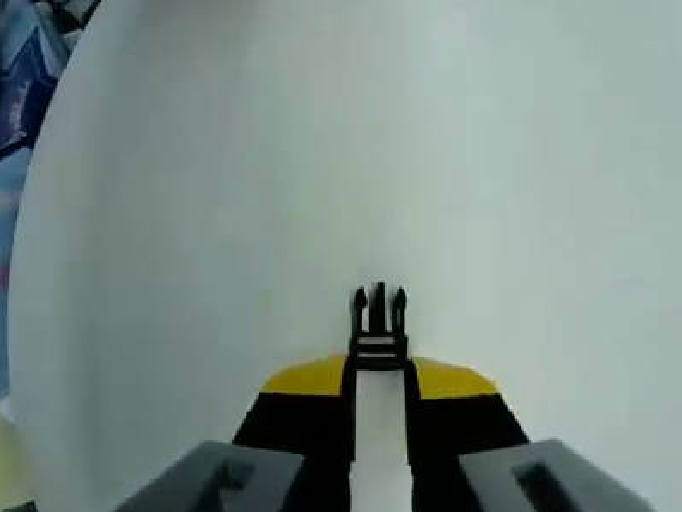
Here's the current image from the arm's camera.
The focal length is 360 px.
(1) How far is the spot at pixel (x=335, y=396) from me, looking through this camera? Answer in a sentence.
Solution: It's roughly 0.088m from the lens.
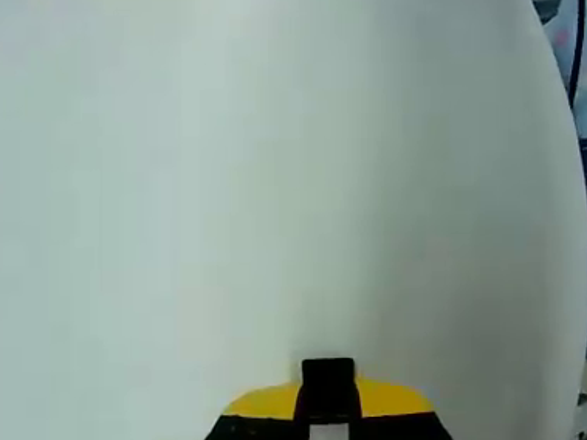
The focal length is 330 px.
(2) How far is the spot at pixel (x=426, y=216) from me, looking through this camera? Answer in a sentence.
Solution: It's roughly 0.131m from the lens.
